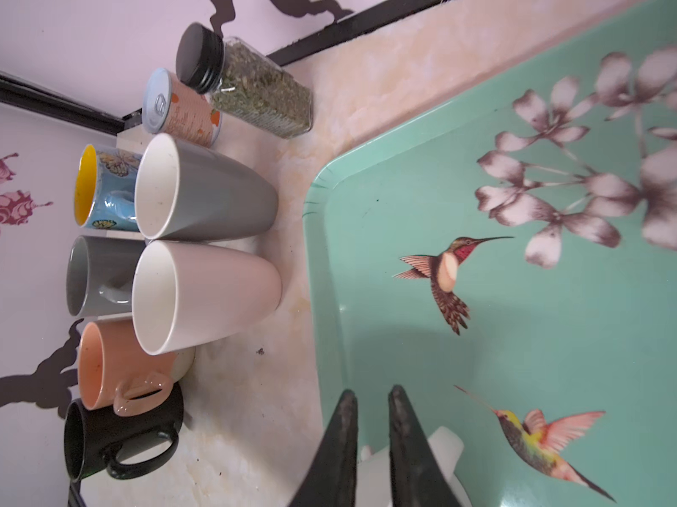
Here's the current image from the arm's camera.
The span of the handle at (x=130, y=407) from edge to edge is 1.3 inches.
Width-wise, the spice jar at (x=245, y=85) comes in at 2.1 inches.
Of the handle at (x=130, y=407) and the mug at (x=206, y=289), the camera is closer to the mug.
